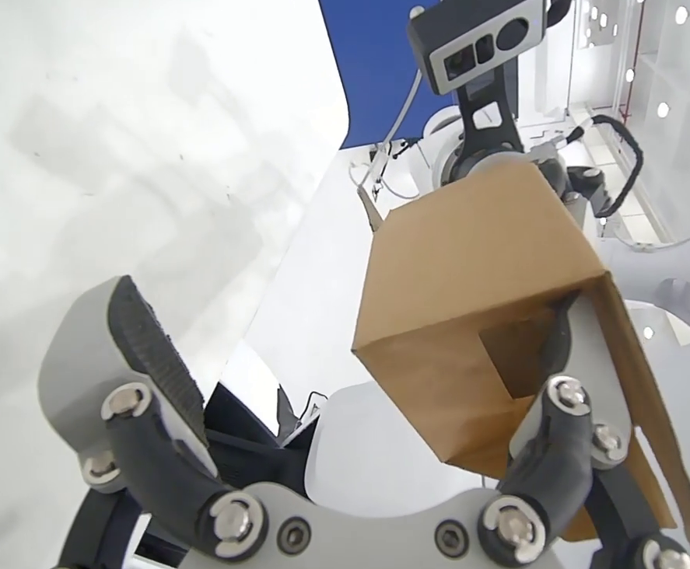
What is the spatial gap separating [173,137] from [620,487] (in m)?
0.308

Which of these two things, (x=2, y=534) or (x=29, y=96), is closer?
(x=2, y=534)

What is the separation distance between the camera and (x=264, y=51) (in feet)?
1.254

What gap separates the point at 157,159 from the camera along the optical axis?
0.841 feet

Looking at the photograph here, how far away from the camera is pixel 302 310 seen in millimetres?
1877

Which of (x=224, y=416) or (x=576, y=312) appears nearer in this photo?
(x=576, y=312)

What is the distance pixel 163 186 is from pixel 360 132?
106.9 centimetres

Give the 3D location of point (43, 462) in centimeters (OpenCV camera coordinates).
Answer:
(-14.8, 8.7, 18.3)

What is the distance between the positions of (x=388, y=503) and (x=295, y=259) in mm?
1544

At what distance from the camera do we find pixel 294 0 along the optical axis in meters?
0.444

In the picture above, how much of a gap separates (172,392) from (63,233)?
0.163 metres

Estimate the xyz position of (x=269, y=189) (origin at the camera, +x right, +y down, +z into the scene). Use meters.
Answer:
(-0.077, -0.097, 0.382)

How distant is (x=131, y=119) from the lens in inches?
9.38

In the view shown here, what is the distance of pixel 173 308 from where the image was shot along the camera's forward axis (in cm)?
26.5

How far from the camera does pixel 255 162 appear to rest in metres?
0.362

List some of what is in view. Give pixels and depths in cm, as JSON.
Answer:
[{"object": "carton", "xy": [476, 279], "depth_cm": 13.4}]

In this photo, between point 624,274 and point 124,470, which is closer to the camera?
point 124,470

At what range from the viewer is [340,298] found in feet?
7.783
